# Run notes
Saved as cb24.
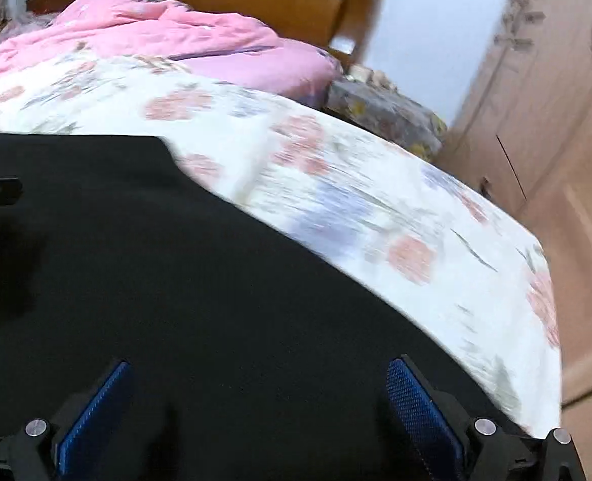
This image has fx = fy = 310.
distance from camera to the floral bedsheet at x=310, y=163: 12.3 in
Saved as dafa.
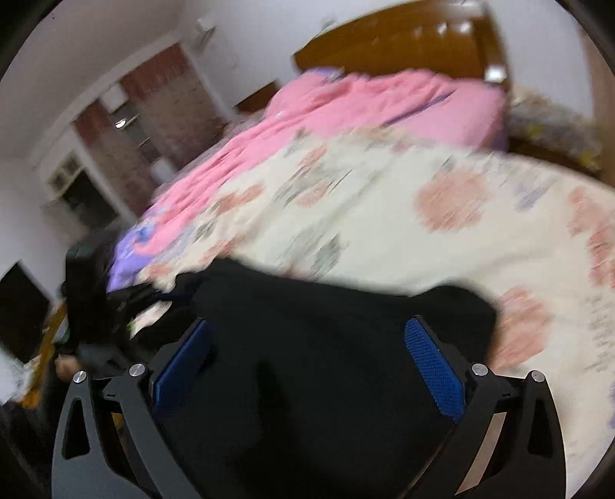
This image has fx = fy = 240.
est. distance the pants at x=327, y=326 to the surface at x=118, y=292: 9.4 in
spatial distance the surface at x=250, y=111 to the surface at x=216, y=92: 42.1 in
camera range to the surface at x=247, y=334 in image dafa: 7.1 in
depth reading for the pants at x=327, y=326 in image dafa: 6.5 in
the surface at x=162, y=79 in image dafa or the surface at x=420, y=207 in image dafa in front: the surface at x=420, y=207 in image dafa
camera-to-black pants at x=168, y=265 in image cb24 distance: 6.8 in
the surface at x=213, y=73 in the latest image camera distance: 114.2 in
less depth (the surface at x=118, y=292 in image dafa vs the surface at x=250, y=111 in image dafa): the surface at x=118, y=292 in image dafa
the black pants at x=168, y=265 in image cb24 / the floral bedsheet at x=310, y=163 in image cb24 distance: 7.5 in
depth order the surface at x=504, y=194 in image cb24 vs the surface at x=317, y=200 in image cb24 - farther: the surface at x=504, y=194 in image cb24
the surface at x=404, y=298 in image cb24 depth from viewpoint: 8.7 in
